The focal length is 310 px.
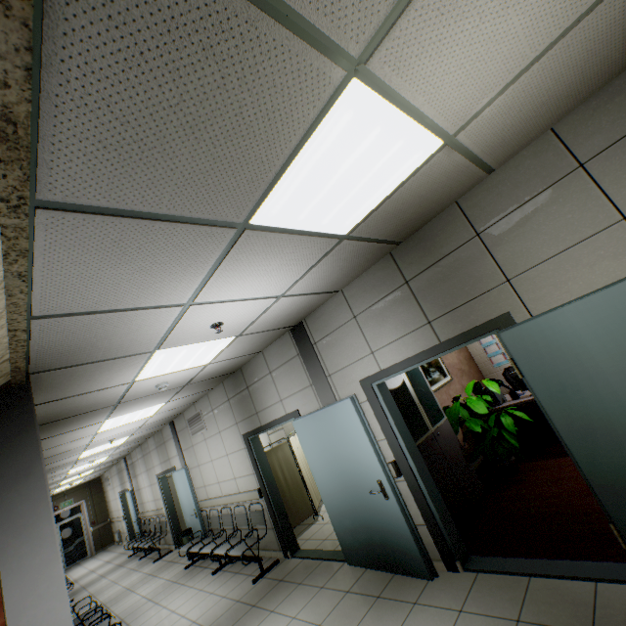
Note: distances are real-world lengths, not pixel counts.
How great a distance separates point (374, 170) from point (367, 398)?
2.74 m

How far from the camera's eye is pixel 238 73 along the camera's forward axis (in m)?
1.11

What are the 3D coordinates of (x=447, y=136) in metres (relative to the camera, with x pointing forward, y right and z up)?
(1.97, 0.85, 1.11)

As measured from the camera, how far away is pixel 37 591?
6.68 feet

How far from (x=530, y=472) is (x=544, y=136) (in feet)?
14.8

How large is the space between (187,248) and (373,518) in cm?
377

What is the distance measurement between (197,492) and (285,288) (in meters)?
7.22

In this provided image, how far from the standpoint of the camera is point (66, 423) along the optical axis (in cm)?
432

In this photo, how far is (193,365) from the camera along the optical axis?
432cm

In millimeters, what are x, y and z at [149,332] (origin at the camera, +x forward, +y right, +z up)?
(2754, -1441, -168)

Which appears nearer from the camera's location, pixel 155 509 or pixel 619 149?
pixel 619 149

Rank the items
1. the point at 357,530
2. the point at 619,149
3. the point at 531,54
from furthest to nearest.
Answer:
the point at 357,530, the point at 619,149, the point at 531,54

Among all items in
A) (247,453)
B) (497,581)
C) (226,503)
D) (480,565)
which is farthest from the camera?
(226,503)

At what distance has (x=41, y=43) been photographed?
85 centimetres

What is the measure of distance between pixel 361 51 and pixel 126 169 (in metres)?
1.04

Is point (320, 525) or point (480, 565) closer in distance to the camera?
point (480, 565)

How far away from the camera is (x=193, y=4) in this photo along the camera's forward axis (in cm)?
89

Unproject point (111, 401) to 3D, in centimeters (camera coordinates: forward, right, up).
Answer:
(429, -275, -121)

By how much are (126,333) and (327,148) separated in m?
2.14

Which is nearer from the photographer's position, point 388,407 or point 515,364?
point 515,364

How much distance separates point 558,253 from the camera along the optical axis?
2.46 m

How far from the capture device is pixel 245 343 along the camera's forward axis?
4.43 m

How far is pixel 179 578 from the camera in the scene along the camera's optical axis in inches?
266
